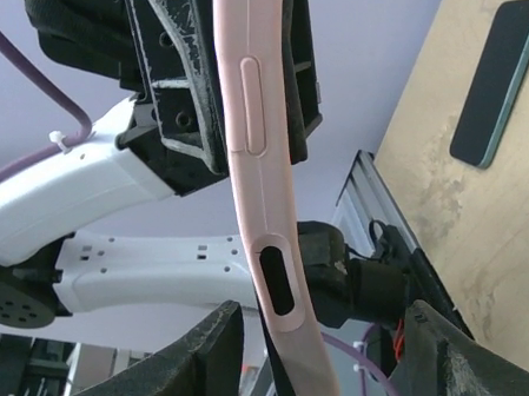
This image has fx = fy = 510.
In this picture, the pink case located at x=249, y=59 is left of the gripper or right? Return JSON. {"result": "left"}
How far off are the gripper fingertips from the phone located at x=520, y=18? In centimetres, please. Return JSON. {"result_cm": 39.6}
